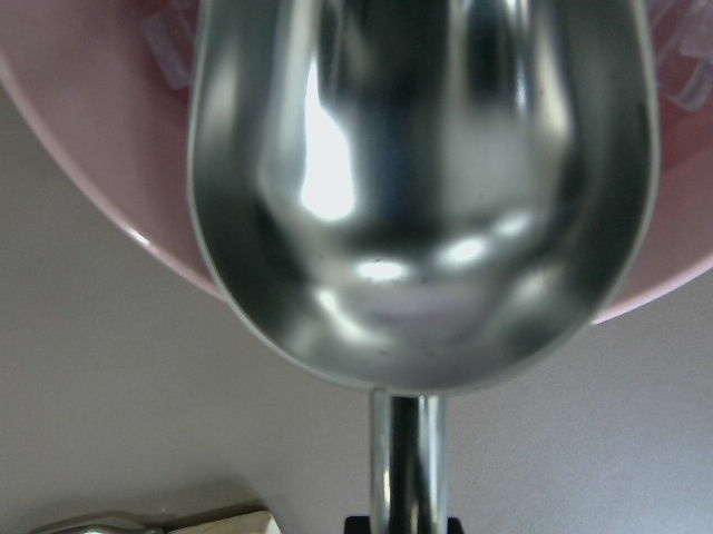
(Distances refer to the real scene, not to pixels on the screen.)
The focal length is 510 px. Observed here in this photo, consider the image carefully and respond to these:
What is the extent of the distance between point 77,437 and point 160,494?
52 mm

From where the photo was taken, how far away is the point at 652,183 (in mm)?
112

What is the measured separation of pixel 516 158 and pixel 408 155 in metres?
0.023

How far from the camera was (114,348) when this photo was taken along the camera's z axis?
24.4cm

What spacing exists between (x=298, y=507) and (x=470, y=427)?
9.9 centimetres

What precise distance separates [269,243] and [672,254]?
107mm

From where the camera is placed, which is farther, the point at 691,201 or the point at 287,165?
the point at 691,201

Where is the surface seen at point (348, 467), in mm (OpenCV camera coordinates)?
(-5, 100, 254)

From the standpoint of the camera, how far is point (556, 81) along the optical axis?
11.3cm

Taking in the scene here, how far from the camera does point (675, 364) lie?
225 millimetres

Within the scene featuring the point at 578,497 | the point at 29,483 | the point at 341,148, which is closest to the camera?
the point at 341,148

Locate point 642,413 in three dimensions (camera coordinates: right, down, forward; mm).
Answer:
(129, 67, 234)

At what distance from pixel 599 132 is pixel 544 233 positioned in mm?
26

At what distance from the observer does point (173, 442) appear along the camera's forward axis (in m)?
0.258

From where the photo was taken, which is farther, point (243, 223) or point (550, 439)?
point (550, 439)

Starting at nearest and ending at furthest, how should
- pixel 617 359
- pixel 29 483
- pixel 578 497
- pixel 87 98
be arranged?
pixel 87 98 → pixel 617 359 → pixel 578 497 → pixel 29 483

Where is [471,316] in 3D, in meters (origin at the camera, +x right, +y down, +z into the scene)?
(0.024, 0.011, 0.107)

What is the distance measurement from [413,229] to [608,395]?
6.73 inches

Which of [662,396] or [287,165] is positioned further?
[662,396]

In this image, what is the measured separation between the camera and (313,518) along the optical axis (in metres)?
0.266

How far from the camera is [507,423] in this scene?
0.240 meters

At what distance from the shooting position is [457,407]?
240mm

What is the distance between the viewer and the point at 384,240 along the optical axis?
0.112 meters
